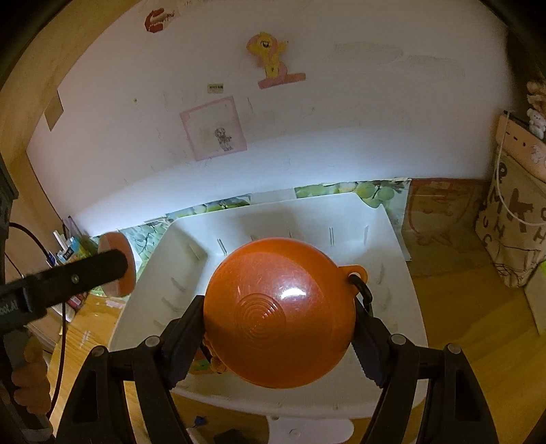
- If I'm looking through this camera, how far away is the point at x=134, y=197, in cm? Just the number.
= 29.7
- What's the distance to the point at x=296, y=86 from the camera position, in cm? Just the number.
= 17.8
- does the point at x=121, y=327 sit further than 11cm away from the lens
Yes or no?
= yes
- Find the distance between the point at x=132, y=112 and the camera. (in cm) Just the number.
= 19.7
